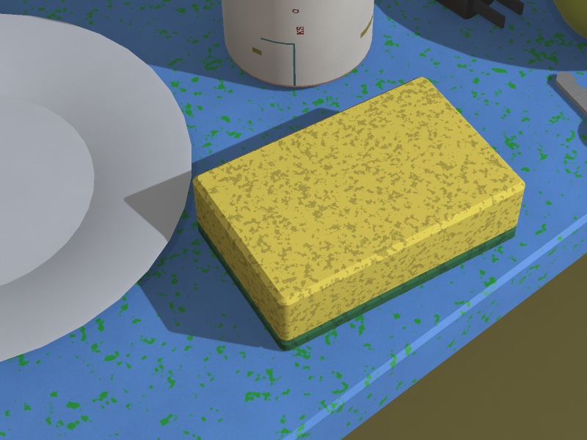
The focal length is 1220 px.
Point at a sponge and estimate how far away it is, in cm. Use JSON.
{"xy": [356, 210], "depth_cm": 44.8}
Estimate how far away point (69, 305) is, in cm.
44.6
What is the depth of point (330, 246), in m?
0.437
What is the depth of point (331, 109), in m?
0.524
